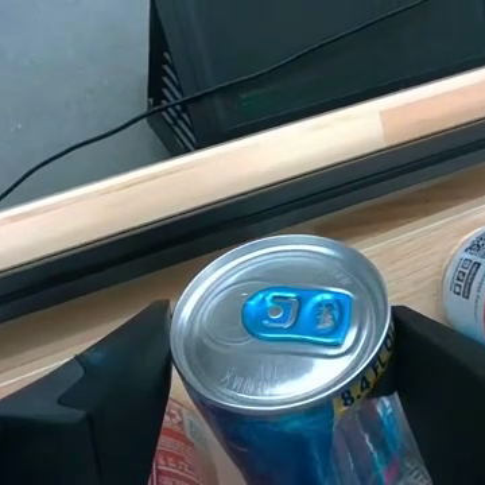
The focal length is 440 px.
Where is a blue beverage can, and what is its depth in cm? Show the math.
Pixel: (283, 328)
Endpoints: (188, 387), (392, 349)
Apparent size = √((392 − 188)² + (387 − 349)²) = 208 px
Physical size ≈ 4.3 cm
Depth = focal length × physical size / apparent size = 440 × 4.3 / 208 = 9.1 cm
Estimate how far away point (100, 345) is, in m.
0.079
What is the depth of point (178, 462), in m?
0.132
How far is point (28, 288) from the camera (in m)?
0.186
